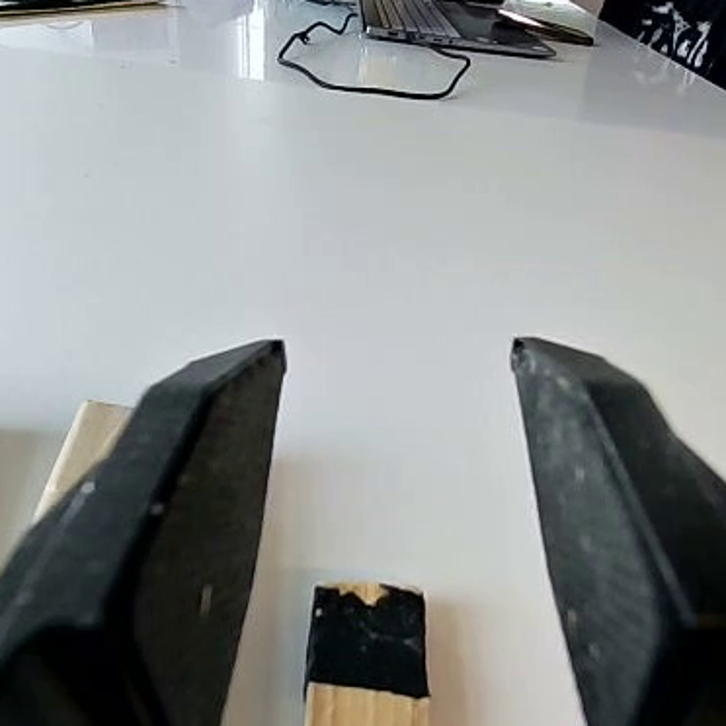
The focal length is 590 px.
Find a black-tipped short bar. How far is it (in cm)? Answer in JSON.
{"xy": [365, 680], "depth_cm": 10.8}
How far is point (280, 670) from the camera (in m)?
0.12
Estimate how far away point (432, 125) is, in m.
0.41
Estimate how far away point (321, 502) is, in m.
0.15
